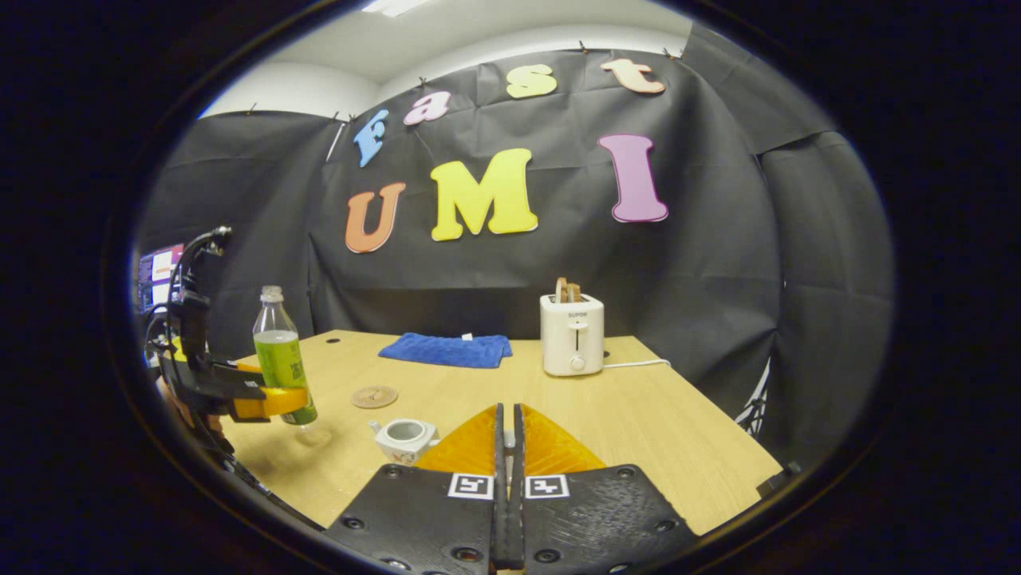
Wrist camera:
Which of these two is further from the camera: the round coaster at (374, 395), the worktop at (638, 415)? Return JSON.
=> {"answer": "round coaster"}
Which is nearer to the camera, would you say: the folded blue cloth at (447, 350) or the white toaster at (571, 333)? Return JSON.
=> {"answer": "white toaster"}
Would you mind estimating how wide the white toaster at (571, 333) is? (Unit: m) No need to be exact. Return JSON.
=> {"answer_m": 0.13}
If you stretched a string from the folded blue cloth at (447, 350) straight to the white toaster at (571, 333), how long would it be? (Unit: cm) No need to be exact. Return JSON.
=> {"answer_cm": 35}
